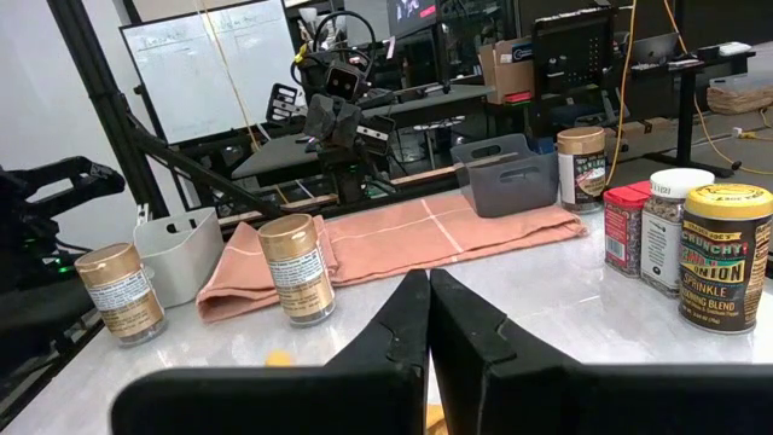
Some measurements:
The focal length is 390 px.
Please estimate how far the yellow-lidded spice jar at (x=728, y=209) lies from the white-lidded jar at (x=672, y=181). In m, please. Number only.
0.067
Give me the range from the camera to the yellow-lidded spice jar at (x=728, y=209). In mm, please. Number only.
269
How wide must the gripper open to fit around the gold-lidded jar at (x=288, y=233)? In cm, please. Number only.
5.5
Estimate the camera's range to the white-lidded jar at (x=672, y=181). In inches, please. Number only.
13.0
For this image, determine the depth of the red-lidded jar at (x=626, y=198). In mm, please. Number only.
376
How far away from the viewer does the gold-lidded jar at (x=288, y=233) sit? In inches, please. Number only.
15.2
